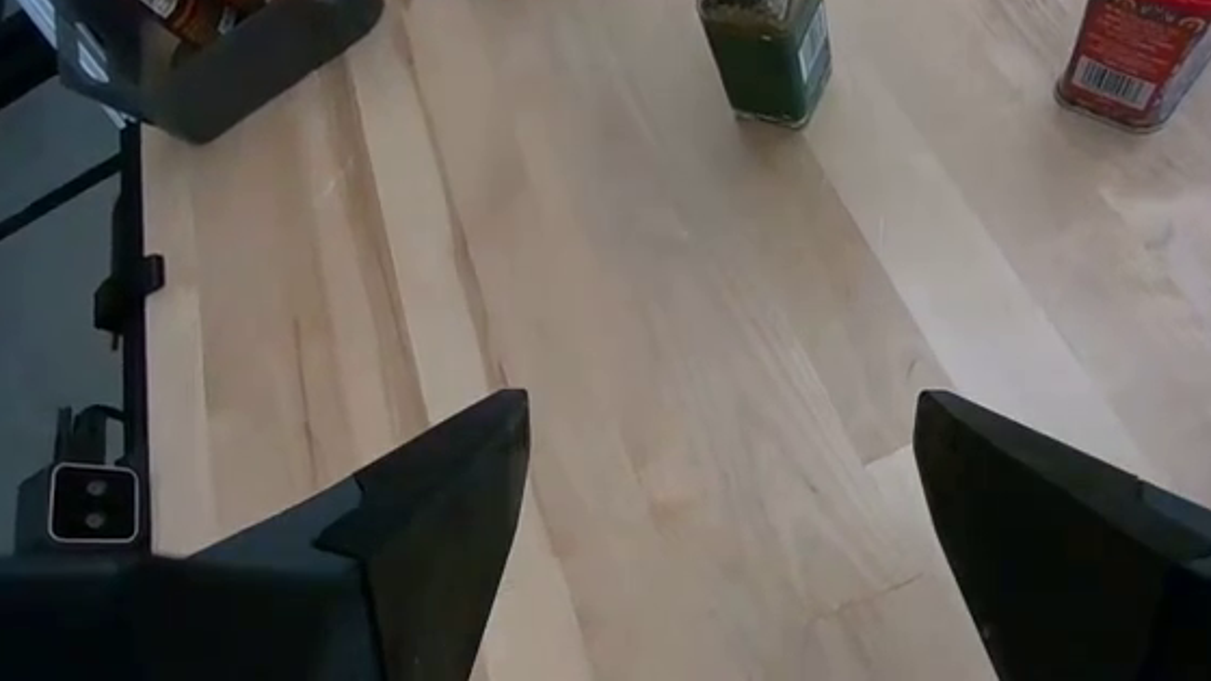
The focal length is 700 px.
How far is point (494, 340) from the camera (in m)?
0.365
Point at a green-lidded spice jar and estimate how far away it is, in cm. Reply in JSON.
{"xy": [762, 9], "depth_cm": 28.0}
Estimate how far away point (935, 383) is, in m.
0.290
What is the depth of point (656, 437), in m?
0.320
